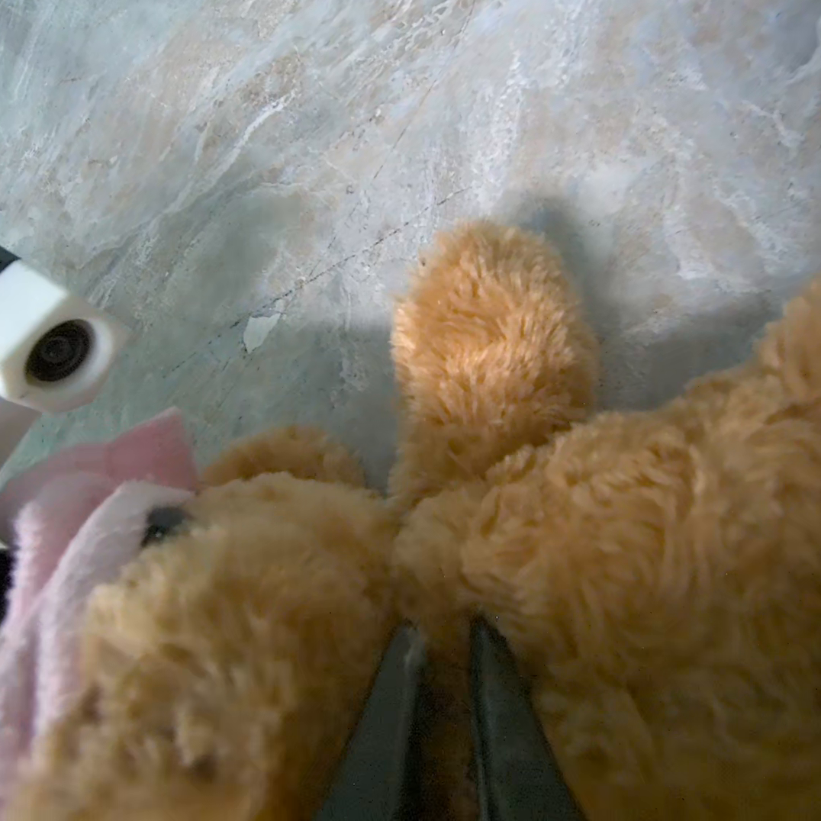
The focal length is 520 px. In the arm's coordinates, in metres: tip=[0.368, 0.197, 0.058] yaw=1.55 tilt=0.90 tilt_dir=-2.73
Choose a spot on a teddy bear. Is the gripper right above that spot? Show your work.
Teddy bear: pixel (804, 581)
Spot straight below the gripper: (435, 650)
Error right in the image: about 0.060 m
Error up in the image: about 0.012 m
Image right, in the arm's axes = (cos(yaw), sin(yaw)) = (cos(1.55), sin(1.55)) = (0.021, 1.000)
Image up, in the arm's axes = (-sin(yaw), cos(yaw)) = (-1.000, 0.021)
Move = error right * image right + error up * image up = 0.060 * (0.021, 1.000) + 0.012 * (-1.000, 0.021) = (-0.011, 0.060) m
New position = tip + move = (0.368, 0.197) + (-0.011, 0.060) = (0.357, 0.257) m
Distance to move = sqrt((-0.011)^2 + 0.060^2) = 0.061 m
Lined up (within 0.02 m)? 0.061 >= 0.02, so no
